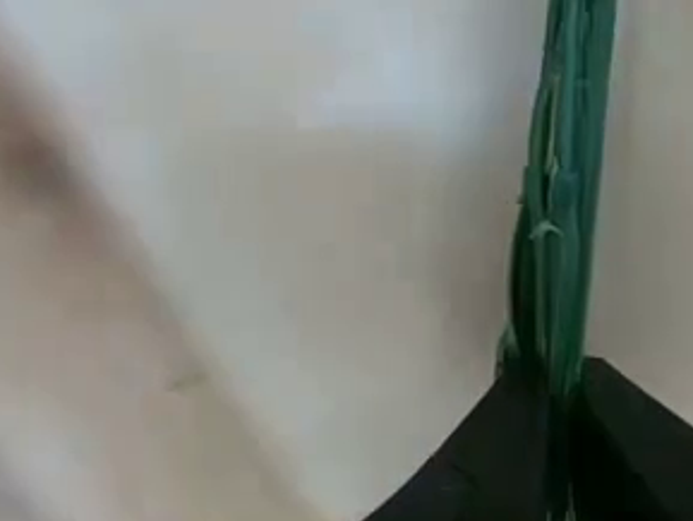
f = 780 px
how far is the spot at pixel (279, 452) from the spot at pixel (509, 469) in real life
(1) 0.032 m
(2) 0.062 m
2
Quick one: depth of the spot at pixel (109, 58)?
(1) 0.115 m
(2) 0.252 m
1
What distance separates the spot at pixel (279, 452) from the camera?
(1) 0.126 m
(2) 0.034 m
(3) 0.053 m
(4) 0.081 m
1
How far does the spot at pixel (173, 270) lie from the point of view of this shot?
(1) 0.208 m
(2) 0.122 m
2
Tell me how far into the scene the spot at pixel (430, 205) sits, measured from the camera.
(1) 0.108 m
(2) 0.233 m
1
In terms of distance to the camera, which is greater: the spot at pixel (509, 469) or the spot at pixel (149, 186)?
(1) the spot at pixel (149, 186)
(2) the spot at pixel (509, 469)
1
